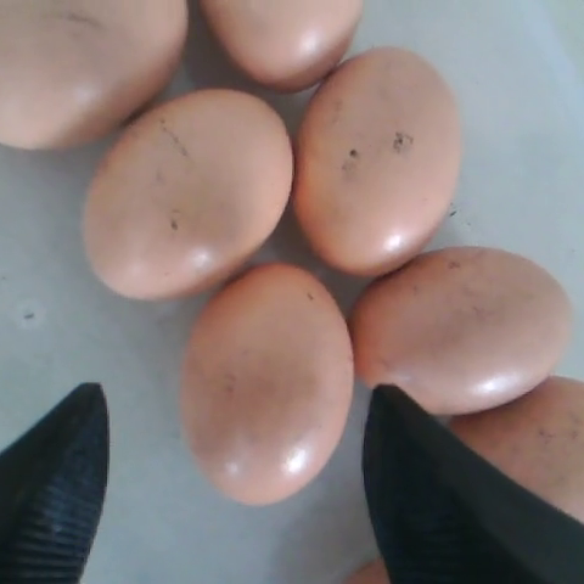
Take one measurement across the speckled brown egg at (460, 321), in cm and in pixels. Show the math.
Real size: about 3.9 cm
Endpoints: (451, 249), (473, 411)
Size in the image = sqrt((473 - 451)^2 + (411 - 249)^2) = 163 px
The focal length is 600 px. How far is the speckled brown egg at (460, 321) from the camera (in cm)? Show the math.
Depth = focal length * real size / size in the image = 600 * 3.9 / 163 = 14.4 cm
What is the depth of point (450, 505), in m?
0.08
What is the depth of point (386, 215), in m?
0.14
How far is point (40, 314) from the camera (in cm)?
16.7
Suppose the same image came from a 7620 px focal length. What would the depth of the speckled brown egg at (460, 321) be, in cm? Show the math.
Depth = focal length * real size / size in the image = 7620 * 3.9 / 163 = 182.3 cm
